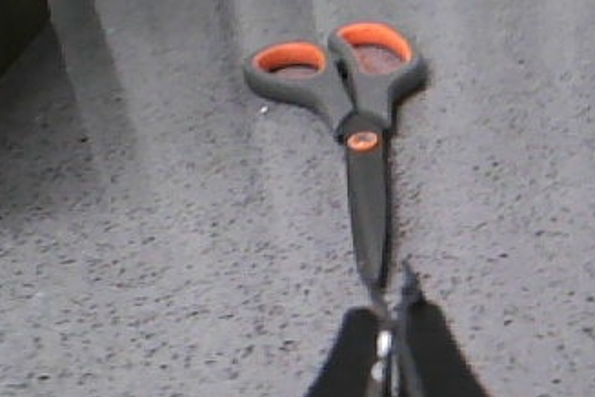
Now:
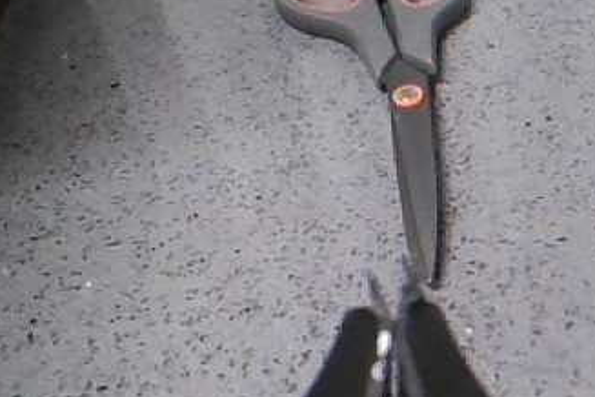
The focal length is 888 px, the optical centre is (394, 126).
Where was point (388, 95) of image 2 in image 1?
[344, 143]
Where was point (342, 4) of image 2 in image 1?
[306, 74]
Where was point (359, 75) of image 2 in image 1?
[319, 131]
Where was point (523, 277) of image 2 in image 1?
[464, 285]
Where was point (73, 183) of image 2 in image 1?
[34, 214]
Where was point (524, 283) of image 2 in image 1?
[466, 289]
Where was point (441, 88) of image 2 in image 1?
[395, 141]
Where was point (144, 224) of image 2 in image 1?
[100, 246]
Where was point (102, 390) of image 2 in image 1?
[43, 379]
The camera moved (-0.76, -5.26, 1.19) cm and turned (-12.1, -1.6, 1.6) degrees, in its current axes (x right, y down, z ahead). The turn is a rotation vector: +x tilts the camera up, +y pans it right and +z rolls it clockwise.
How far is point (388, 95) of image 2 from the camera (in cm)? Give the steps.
In image 1: (344, 143)
Lens distortion: small
Without the rotation = (344, 143) rotated by (12.1, 1.6, -1.6) degrees = (366, -45)
Parallax in y = -45 - 95 = -140 px
Pixels from centre = -45 - 126 = -171 px
Depth = (focal length · move down - pixels from centre · move ahead) / parallax = (888 · (-5.26) - (-171) · 1.19) / (-140) = (-4670.88 - (-203.49)) / (-140) = -4467.39 / (-140) = 31.9 cm
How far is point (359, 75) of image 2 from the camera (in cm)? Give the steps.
In image 1: (319, 131)
Lens distortion: small
Without the rotation = (319, 131) rotated by (12.1, 1.6, -1.6) degrees = (340, -57)
Parallax in y = -57 - 75 = -132 px
Pixels from centre = -57 - 126 = -183 px
Depth = (focal length · move down - pixels from centre · move ahead) / parallax = (888 · (-5.26) - (-183) · 1.19) / (-132) = (-4670.88 - (-217.77)) / (-132) = -4453.11 / (-132) = 33.7 cm
